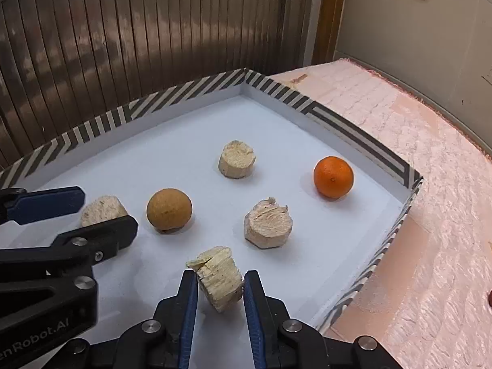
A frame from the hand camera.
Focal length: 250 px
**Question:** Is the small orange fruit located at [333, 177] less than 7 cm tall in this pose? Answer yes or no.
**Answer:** yes

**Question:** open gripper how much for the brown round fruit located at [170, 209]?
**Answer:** about 2.8 cm

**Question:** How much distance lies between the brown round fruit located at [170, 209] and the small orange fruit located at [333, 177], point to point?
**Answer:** about 11.6 cm

